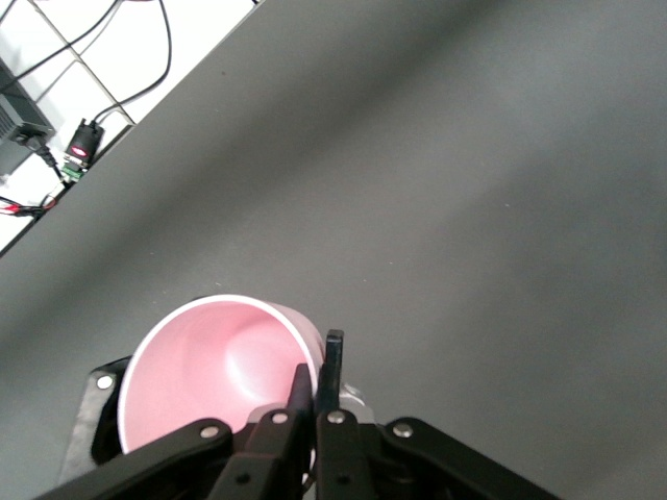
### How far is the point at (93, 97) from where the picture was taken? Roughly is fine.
0.57 meters

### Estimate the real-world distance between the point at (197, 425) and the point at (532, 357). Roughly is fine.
0.53 meters

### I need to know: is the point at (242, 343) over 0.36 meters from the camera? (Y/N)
N

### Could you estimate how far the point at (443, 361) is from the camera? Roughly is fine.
0.55 meters

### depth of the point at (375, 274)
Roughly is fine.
0.55 meters

